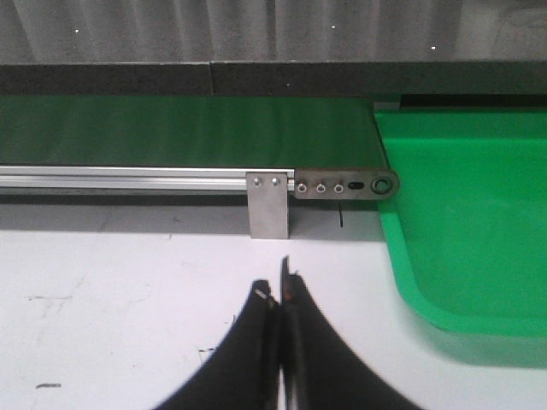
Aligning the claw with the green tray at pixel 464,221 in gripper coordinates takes 16.8 cm right and 8.4 cm down.
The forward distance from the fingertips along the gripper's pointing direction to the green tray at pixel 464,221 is 24.9 cm.
